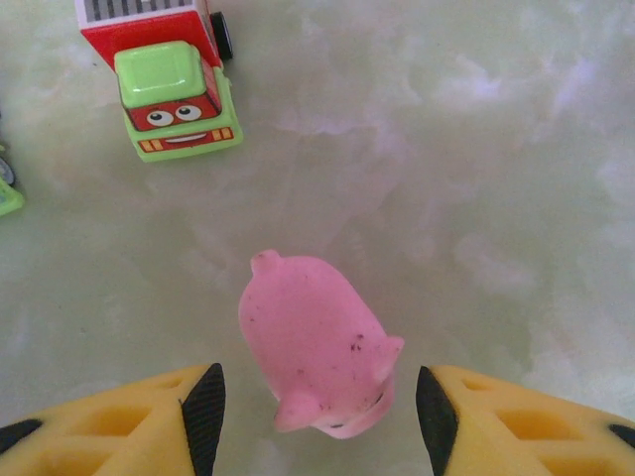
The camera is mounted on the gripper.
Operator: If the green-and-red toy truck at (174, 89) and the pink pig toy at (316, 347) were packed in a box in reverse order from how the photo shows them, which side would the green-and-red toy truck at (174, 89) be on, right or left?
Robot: Right
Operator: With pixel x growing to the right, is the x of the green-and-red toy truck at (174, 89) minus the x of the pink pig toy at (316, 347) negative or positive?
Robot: Negative
